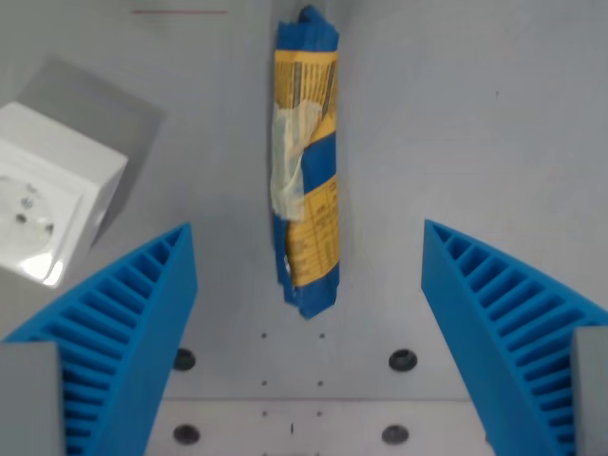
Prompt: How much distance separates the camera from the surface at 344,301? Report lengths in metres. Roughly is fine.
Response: Roughly 0.35 m.

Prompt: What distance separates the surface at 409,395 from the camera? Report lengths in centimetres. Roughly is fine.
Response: Roughly 38 cm.

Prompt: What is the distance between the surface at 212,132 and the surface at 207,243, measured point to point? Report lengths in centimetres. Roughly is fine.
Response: Roughly 7 cm.

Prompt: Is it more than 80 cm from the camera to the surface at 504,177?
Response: No.

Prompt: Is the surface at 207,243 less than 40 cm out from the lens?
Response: Yes.

